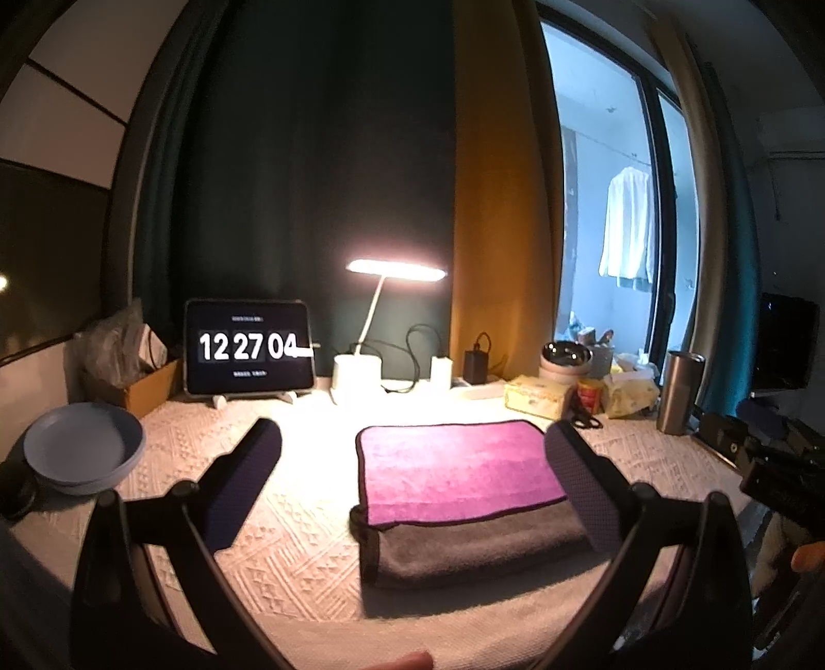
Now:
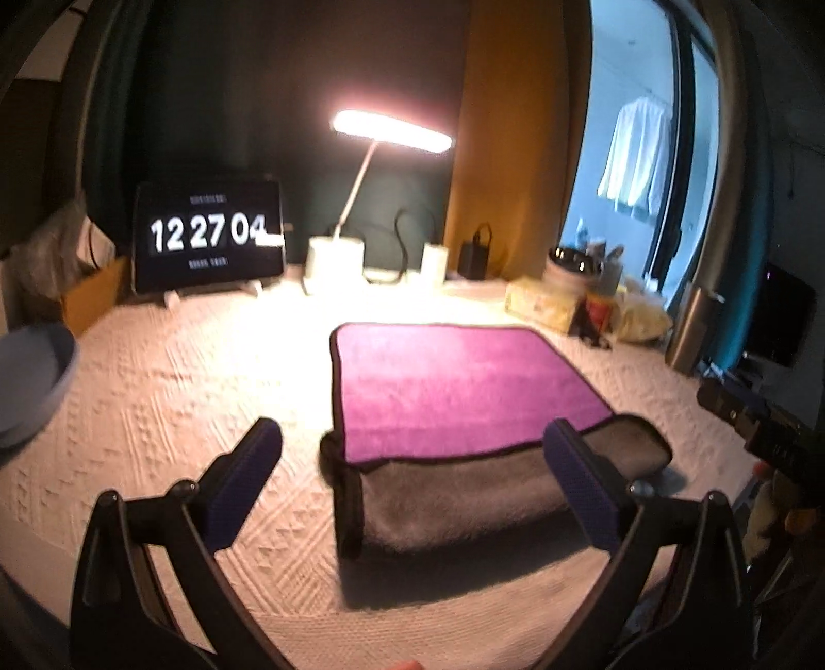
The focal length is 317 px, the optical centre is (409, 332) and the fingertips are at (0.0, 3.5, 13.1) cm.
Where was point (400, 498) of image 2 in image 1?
[406, 546]
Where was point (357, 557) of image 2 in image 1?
[374, 582]
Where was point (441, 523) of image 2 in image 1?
[435, 561]
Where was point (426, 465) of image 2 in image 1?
[428, 526]
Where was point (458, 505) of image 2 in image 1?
[449, 551]
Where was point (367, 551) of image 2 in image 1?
[381, 577]
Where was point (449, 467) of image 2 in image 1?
[445, 527]
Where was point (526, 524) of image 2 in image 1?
[499, 563]
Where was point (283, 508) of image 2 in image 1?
[322, 554]
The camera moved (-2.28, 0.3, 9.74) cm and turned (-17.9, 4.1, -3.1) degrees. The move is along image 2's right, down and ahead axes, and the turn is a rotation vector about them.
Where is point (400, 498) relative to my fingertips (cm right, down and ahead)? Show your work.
In image 1: (406, 546)
Lens distortion: too large to triangulate
Depth ≈ 17.9 cm
Right of the camera ≈ -0.6 cm
Down from the camera ≈ 10.4 cm
From the fingertips = (right, down, depth) - fingertips = (-0.6, 10.4, 17.9) - (0.0, 3.5, 13.1) = (-0.6, 6.9, 4.8) cm
Between the fingers? no
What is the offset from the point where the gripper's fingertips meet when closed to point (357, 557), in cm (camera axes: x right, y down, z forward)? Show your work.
In image 1: (374, 582)
Lens distortion: too large to triangulate
Depth ≈ 13.9 cm
Right of the camera ≈ -2.9 cm
Down from the camera ≈ 12.3 cm
From the fingertips = (right, down, depth) - fingertips = (-2.9, 12.3, 13.9) - (0.0, 3.5, 13.1) = (-2.9, 8.8, 0.8) cm
Between the fingers? no
